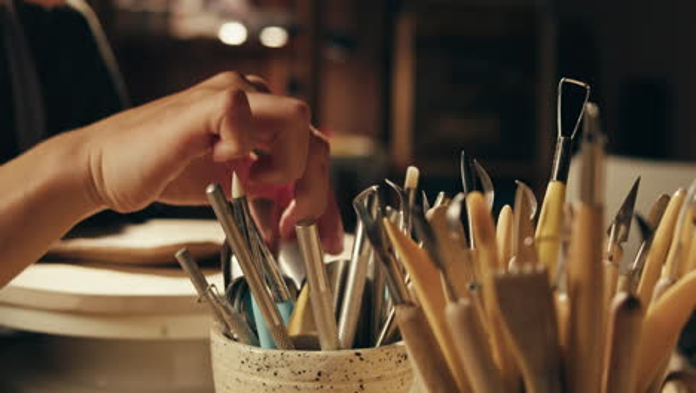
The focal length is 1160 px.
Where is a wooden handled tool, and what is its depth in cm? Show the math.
Pixel: (659, 247)
Edge pixels: (641, 302), (680, 189)
Span in the image = sqrt((680 - 641)^2 + (302 - 189)^2) = 120 px
True span: about 6.0 cm
Distance = focal length * true span / span in the image = 1160 * 6.0 / 120 = 58.0 cm
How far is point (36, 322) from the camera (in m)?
0.796
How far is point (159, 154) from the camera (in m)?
0.723
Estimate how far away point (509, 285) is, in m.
0.483
